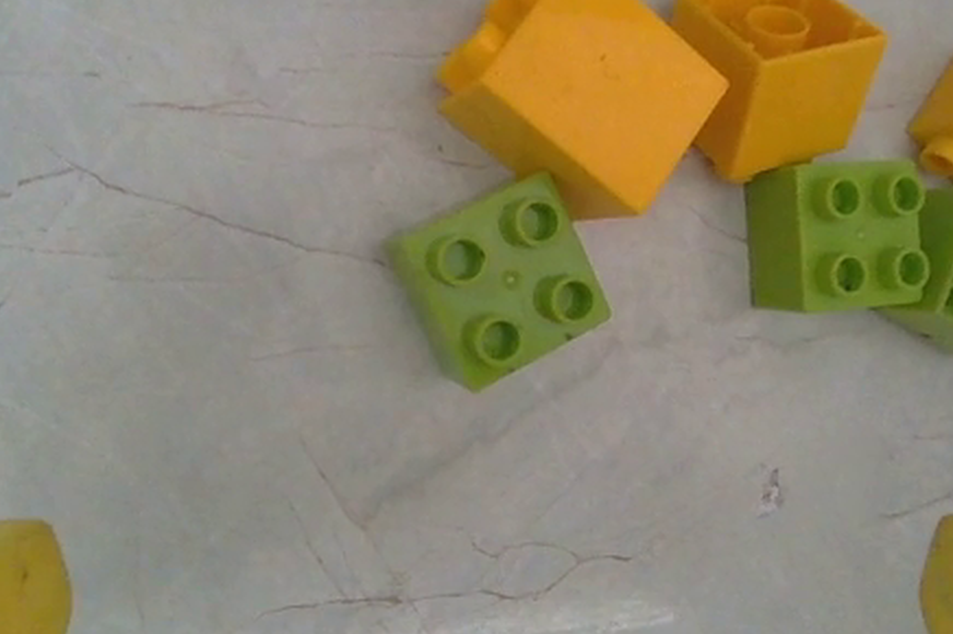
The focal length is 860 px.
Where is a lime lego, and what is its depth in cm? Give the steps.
Position in the image: (499, 280)
Edge pixels: (464, 205), (536, 360)
Apparent span = sqrt((536 - 464)^2 + (360 - 205)^2) = 171 px
True span ≈ 3.2 cm
Depth = focal length * true span / apparent span = 860 * 3.2 / 171 = 16.1 cm
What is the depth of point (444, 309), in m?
0.156
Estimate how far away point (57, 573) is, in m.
0.092
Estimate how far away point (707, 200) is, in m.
0.194
